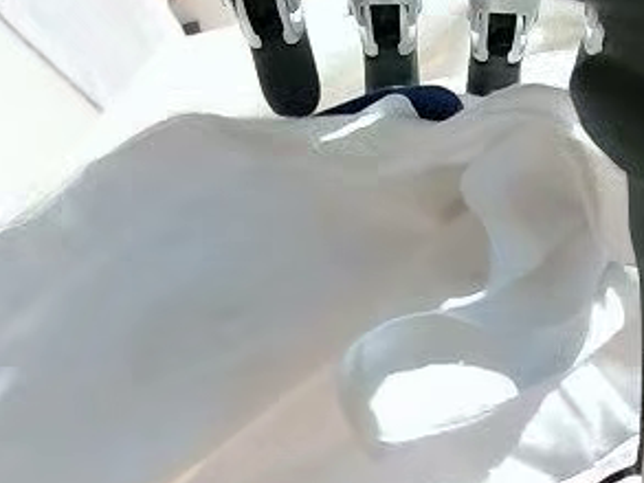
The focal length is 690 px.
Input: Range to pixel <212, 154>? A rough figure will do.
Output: 16 cm.
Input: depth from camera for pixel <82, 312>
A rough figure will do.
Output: 16 cm.
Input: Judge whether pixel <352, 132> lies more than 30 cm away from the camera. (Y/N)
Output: N.
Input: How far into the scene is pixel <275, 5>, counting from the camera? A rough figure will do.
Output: 15 cm.
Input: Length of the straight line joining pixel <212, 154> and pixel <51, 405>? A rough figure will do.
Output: 6 cm.
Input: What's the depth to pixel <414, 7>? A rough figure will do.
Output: 16 cm.
